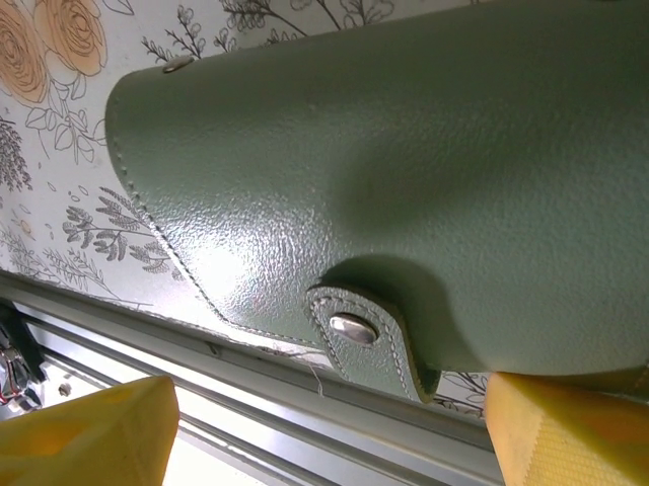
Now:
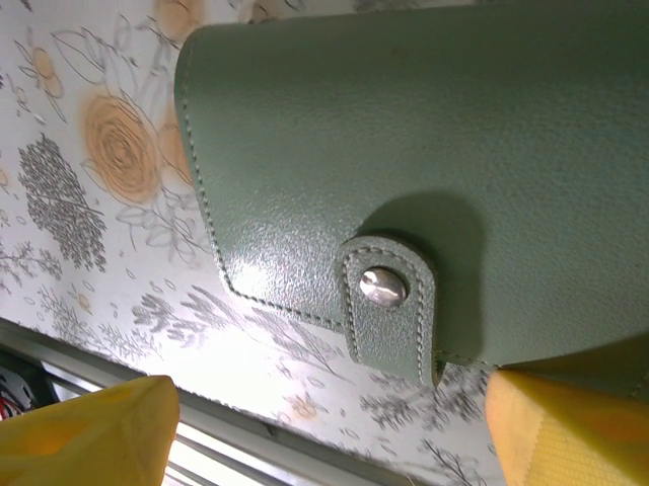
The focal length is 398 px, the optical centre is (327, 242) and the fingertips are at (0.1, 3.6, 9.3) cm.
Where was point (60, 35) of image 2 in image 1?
out of view
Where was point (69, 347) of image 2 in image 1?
[28, 281]
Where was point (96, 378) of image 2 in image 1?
[57, 311]
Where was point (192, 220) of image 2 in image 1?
[84, 112]
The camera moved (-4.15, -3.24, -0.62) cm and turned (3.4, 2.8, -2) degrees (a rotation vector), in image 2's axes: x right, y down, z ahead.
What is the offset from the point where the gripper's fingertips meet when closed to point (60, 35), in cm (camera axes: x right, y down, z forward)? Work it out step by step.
Match in image 1: out of view, so can't triangulate
Depth ~ 13.4 cm
Right of the camera ~ -9.2 cm
Down from the camera ~ -7.1 cm
From the fingertips = (right, down, depth) - fingertips = (-9.2, -7.1, 13.4) - (0.1, 3.6, 9.3) = (-9.3, -10.7, 4.1) cm
Would the fingertips close on that exact spot? no
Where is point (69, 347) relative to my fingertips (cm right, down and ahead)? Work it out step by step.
Match in image 1: (28, 281)
Lens distortion: small
With the camera's turn undone = (28, 281) rotated by (-3.4, -2.8, 2) degrees = (-8, 296)
Disparity in x = -8 - 69 = -77 px
Pixels from centre = -8 - 327 = -335 px
Depth = (focal length * move right - pixels from centre * move ahead) / disparity = (398 * (-4.15) - (-335) * (-0.62)) / (-77) = (-1651.7 - 207.7) / (-77) = -1859.4 / (-77) = 24.1 cm
Right of the camera ~ -15.8 cm
Down from the camera ~ 6.5 cm
From the fingertips = (right, down, depth) - fingertips = (-15.8, 6.5, 24.1) - (0.1, 3.6, 9.3) = (-15.9, 2.9, 14.8) cm
Would the fingertips close on that exact spot? no
